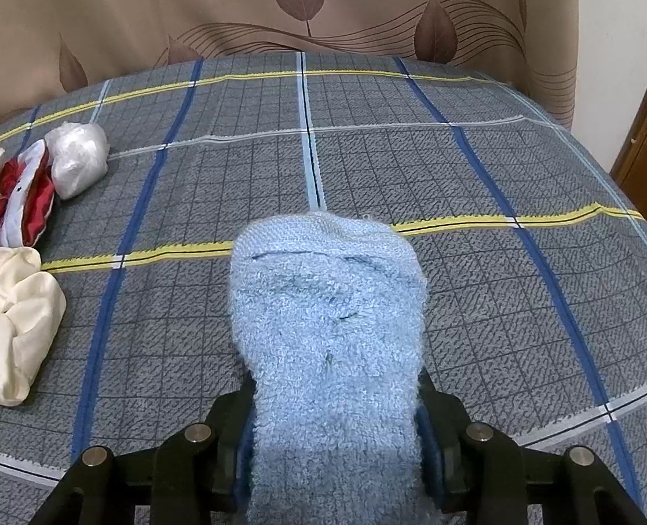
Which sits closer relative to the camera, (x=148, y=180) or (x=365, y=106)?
(x=148, y=180)

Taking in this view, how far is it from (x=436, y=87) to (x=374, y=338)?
290 mm

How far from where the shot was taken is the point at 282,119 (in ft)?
0.830

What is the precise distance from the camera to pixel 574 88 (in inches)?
10.81

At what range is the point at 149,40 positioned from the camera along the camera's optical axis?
0.297 m

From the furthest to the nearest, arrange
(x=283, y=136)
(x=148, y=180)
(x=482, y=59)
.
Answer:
1. (x=482, y=59)
2. (x=283, y=136)
3. (x=148, y=180)

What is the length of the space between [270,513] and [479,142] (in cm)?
24.8

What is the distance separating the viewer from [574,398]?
10.8cm

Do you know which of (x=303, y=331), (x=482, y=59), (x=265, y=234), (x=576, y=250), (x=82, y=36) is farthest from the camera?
(x=482, y=59)

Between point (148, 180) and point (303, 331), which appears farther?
point (148, 180)

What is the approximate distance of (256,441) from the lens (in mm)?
79

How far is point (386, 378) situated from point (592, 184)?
0.722ft

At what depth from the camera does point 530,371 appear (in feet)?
0.389

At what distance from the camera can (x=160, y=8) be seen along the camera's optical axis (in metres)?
0.273

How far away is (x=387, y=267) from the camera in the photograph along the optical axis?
0.369ft

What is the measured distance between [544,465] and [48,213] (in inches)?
10.21

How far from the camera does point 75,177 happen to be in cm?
18.7

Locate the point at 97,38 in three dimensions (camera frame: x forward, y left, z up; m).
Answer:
(0.271, 0.246, 0.244)

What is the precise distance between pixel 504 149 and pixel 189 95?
0.887 feet

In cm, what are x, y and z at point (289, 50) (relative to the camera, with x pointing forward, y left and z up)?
(34.1, 3.9, 23.3)

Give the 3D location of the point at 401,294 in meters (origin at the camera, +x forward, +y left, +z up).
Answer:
(0.109, -0.024, -0.010)

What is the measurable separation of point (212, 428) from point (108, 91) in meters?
0.371

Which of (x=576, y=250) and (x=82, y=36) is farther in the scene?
(x=82, y=36)
